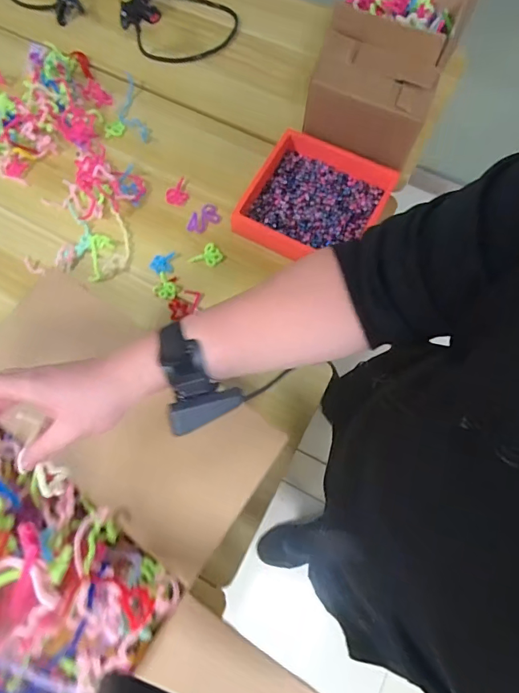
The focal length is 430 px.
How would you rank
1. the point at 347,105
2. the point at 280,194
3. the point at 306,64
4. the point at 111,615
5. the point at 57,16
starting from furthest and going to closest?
1. the point at 57,16
2. the point at 306,64
3. the point at 280,194
4. the point at 347,105
5. the point at 111,615

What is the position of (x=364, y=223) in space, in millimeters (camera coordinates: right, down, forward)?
(208, -248, 882)

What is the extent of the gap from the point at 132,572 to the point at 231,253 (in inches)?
22.77

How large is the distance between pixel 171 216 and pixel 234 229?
0.14 metres

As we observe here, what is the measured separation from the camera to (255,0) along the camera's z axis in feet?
4.05

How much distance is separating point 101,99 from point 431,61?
750 millimetres

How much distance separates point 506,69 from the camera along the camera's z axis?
3.328 feet

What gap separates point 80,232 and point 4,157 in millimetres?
258

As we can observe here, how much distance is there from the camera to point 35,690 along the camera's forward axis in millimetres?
450

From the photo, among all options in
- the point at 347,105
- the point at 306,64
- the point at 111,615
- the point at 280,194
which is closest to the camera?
the point at 111,615

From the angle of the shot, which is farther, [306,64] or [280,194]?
[306,64]

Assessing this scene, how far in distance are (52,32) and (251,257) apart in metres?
0.95

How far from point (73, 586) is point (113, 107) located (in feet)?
3.46

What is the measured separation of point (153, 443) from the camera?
1.738 feet

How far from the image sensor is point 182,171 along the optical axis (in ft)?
3.12

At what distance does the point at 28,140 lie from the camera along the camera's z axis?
90.9 cm

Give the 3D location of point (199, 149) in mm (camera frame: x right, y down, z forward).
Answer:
(-138, -453, 973)

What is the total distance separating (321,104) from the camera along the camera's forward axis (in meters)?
0.82

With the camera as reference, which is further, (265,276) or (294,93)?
(294,93)

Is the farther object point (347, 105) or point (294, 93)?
point (294, 93)

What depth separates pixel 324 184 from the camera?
90.6 centimetres

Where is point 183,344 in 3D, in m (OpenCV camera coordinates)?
(-0.068, -0.002, 0.381)

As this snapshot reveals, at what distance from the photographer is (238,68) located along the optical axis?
3.456 feet
